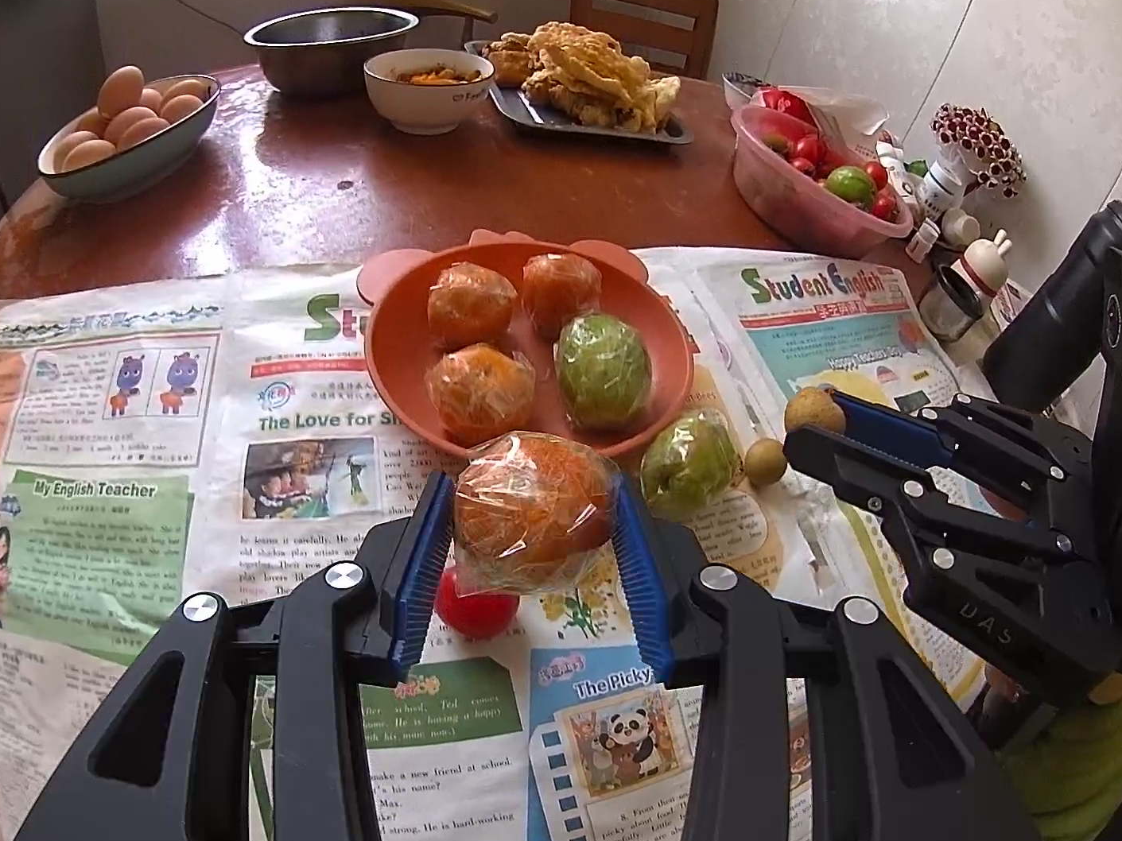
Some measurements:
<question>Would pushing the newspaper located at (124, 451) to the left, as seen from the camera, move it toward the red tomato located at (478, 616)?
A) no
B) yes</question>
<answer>A)</answer>
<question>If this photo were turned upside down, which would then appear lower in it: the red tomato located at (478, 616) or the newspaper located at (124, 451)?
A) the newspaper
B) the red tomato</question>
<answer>A)</answer>
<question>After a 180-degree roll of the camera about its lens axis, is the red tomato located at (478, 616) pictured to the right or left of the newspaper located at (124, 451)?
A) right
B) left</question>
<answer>B)</answer>
